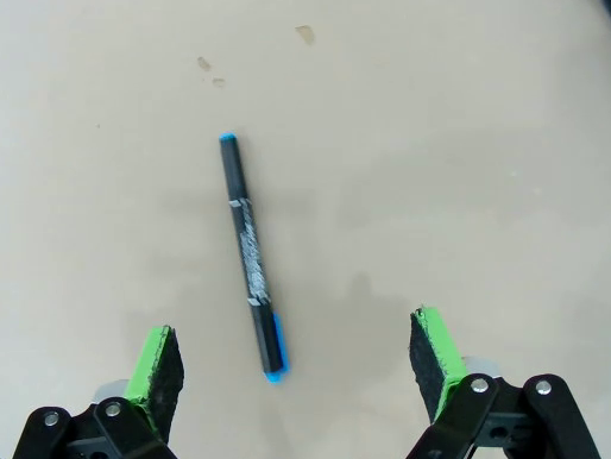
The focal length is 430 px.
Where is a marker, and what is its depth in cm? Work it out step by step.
Pixel: (269, 334)
Opposite edges: (223, 135), (279, 381)
Span in pixels = √((279 - 223)² + (381 - 135)²) = 252 px
True span ≈ 13.4 cm
Depth = focal length · true span / span in pixels = 430 · 13.4 / 252 = 22.9 cm
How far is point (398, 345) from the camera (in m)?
0.222
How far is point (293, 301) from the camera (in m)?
0.226
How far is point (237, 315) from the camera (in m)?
0.230
